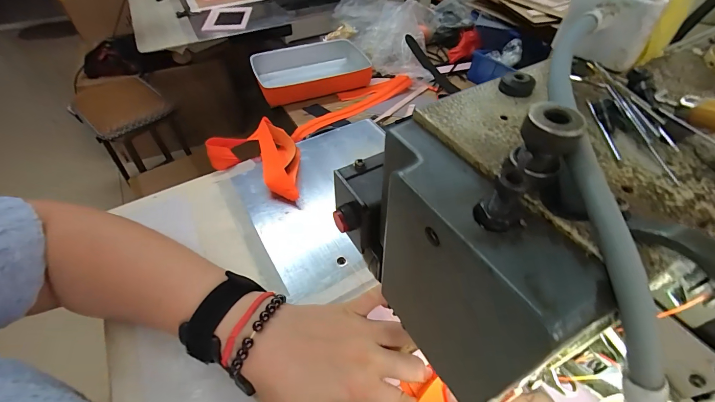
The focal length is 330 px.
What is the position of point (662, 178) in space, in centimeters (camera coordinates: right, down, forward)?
(11.3, -0.8, 12.1)

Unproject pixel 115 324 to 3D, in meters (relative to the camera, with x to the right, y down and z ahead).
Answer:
(-0.232, 0.118, 0.315)

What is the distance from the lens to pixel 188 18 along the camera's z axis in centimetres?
88.4

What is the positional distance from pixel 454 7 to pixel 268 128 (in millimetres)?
729

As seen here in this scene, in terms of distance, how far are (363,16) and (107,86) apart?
3.242ft

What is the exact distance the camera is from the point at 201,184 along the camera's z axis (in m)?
0.45

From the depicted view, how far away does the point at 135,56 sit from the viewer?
4.984 feet

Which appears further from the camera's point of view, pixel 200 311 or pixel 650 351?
pixel 200 311

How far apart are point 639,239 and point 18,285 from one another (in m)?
0.38

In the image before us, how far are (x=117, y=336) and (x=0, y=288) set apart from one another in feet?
0.33

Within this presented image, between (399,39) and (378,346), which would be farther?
(399,39)

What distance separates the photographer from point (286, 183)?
418mm

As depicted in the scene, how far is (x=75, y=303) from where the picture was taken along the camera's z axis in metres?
0.28

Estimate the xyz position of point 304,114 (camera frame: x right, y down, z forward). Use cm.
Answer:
(-11.7, -18.9, 71.8)

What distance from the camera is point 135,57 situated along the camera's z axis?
1.52m

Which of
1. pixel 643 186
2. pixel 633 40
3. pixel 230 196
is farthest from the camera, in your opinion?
pixel 230 196

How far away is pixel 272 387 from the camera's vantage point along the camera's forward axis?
0.751ft

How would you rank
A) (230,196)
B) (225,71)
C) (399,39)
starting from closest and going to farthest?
(230,196), (399,39), (225,71)

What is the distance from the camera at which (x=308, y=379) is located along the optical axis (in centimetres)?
23.3

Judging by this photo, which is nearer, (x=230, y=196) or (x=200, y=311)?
(x=200, y=311)

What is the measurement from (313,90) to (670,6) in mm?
645

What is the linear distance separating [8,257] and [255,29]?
2.620ft

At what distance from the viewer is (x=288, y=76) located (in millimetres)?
843
